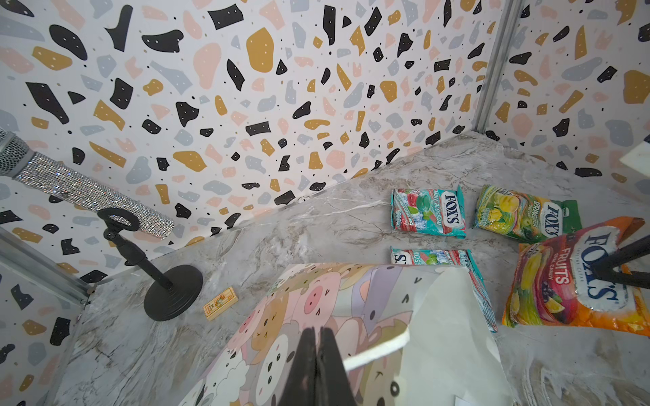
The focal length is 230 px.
> Which way should the camera pan to bring the teal packet at (x=427, y=210) to the centre of the view, right or left?
Right
> Taking x to grow rightward, would the offset dx = x_centre - x_object for the teal packet at (x=427, y=210) be positive or negative?
Negative
